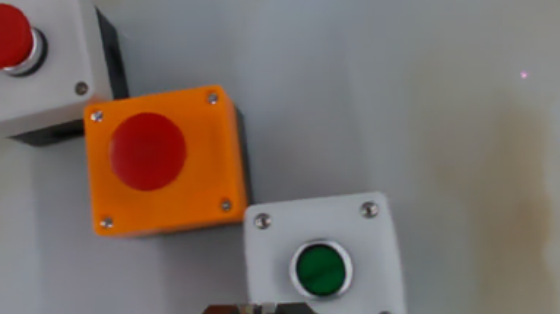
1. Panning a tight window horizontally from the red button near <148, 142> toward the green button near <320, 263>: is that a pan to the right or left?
right
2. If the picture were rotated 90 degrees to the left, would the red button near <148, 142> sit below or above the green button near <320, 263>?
below
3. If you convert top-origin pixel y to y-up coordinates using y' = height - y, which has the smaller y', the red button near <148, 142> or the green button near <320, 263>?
the green button
